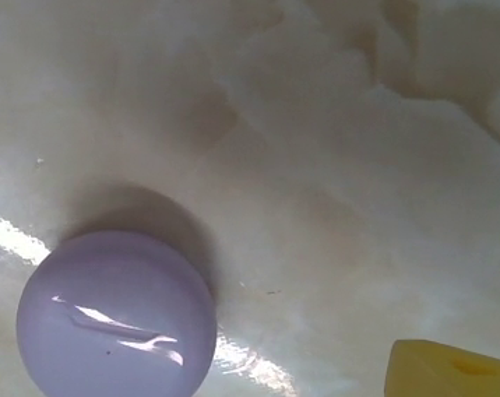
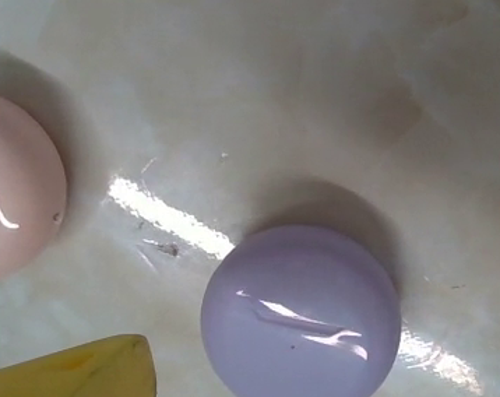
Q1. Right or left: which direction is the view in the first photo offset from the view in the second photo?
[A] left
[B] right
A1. [B]

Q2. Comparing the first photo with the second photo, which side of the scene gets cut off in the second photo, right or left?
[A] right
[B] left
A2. [A]

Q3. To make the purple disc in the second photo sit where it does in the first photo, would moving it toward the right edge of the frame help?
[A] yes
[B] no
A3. [B]

